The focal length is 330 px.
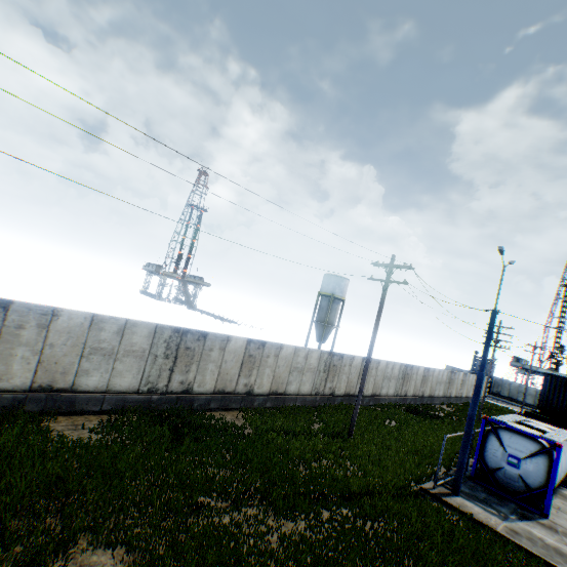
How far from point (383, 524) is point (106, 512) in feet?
24.7

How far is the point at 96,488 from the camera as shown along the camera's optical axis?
8.03m

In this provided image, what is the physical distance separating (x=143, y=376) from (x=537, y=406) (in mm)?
28960

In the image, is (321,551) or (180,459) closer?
(321,551)

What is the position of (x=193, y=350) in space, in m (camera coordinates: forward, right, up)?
(14.91, -4.12, -3.13)

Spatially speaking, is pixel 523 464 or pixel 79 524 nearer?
pixel 79 524

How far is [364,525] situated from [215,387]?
28.6 ft

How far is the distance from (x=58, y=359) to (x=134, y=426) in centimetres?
356

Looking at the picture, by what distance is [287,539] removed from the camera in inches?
322

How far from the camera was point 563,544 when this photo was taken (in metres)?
11.7

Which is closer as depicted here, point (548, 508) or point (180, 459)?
point (180, 459)

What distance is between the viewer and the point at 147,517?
7834 mm

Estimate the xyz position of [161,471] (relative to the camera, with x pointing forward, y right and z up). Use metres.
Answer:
(9.42, -3.53, -5.49)

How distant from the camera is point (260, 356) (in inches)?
695

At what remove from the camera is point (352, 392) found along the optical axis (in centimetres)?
2390

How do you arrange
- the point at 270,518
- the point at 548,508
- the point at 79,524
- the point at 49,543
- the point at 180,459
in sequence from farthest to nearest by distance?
the point at 548,508 > the point at 180,459 > the point at 270,518 > the point at 79,524 > the point at 49,543

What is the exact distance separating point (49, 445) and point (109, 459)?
2.25 m

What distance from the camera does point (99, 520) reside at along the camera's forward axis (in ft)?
24.5

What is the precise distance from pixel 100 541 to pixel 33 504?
5.52 ft

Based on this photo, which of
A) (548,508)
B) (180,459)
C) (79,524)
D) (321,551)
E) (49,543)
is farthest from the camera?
(548,508)

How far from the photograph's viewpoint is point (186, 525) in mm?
7692

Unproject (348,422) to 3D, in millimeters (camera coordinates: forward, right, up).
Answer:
(19140, 3774, -8264)

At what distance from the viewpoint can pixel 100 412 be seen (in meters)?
12.8
